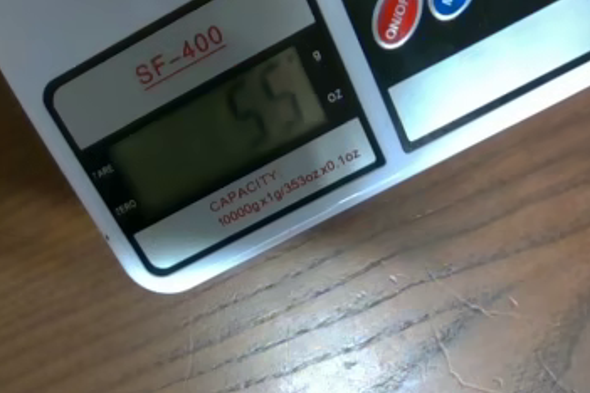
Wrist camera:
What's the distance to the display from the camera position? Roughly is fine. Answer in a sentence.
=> The photo places the display at a depth of 5 in.
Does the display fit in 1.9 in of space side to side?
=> Yes
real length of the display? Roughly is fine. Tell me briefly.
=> End to end, the display spans about 2 in.
